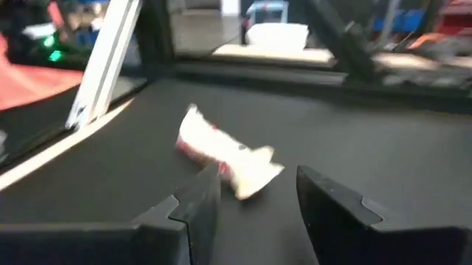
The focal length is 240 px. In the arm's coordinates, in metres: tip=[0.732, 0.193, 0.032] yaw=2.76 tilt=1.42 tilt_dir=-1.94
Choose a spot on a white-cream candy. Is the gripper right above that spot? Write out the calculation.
White-cream candy: at (224, 154)
Going straight down, the gripper lands at: (261, 204)
Offset right in the picture ~ -0.018 m
Offset up in the picture ~ 0.024 m
Picture right, in the arm's axes = (cos(yaw), sin(yaw)) = (cos(2.76), sin(2.76)) = (-0.928, 0.372)
Picture up, in the arm's axes = (-sin(yaw), cos(yaw)) = (-0.372, -0.928)
Move = offset right * picture right + offset up * picture up = -0.018 * (-0.928, 0.372) + 0.024 * (-0.372, -0.928) = (0.008, -0.029) m
Target = tip + move = (0.732, 0.193) + (0.008, -0.029) = (0.740, 0.164) m
Distance to move = sqrt(0.008**2 + (-0.029)**2) = 0.030 m
Lined up (within 0.02 m)? 0.030 >= 0.02, so no
